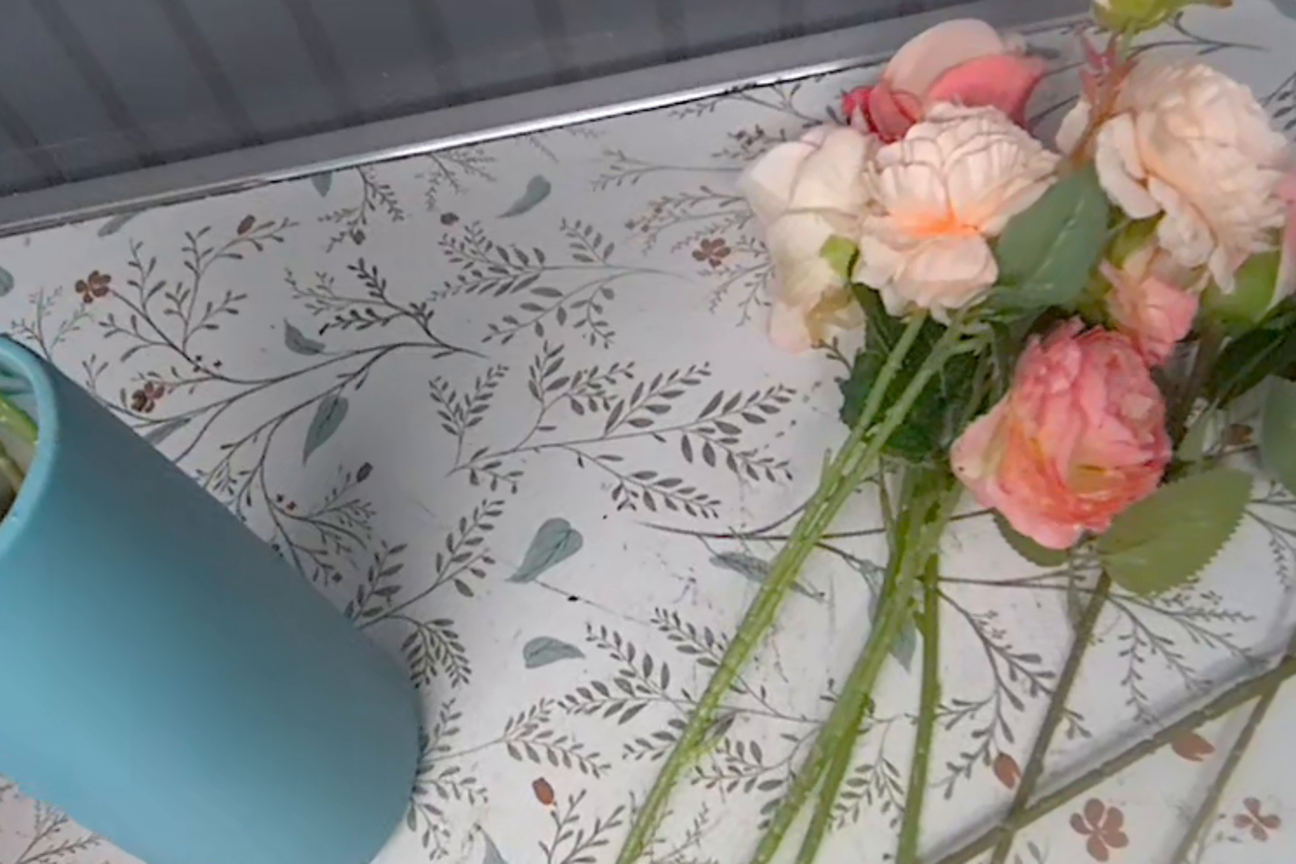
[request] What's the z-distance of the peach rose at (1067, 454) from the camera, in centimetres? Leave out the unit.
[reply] 37.1
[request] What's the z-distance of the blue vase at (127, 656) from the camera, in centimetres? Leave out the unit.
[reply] 26.9
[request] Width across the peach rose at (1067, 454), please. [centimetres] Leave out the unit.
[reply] 5.6
